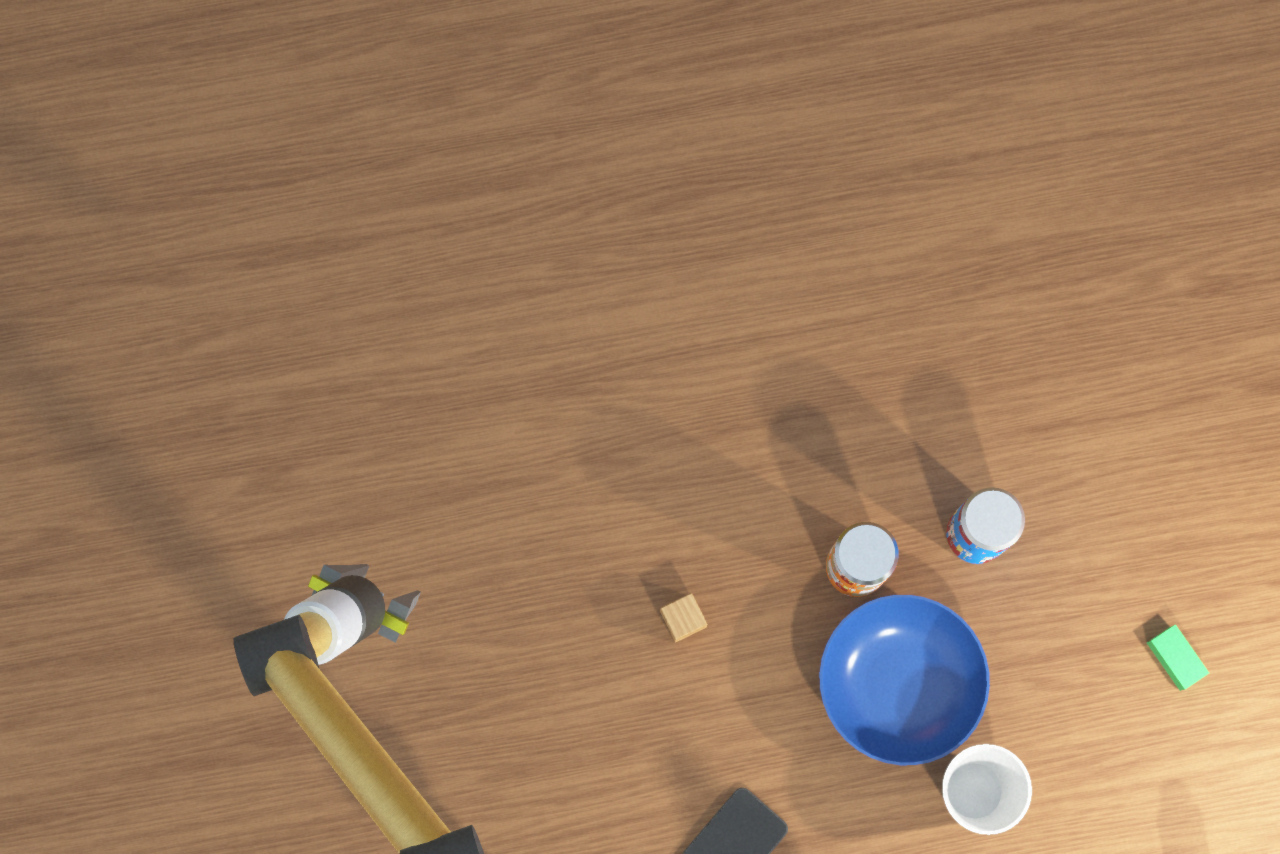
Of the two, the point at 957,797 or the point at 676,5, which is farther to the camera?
the point at 676,5

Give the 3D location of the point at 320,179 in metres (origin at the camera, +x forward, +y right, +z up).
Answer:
(2.488, -0.358, 0.277)

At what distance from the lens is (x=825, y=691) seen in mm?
2346

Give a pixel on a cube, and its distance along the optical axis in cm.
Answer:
(683, 617), 236.1 cm

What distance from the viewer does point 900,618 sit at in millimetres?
2381

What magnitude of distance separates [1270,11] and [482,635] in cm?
113.4

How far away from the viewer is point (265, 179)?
2488 mm

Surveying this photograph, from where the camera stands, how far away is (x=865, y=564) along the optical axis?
90.02 inches

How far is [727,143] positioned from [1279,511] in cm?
72.9

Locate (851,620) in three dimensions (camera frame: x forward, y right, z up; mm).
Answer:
(2360, 225, -206)

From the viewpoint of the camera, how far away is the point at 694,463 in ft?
7.971

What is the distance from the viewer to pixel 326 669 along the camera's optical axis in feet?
7.839

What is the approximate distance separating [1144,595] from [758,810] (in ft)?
1.571

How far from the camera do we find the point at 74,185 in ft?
8.160

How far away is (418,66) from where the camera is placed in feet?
8.241

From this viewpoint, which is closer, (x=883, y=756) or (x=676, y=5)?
(x=883, y=756)

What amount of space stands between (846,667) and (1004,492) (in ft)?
0.845
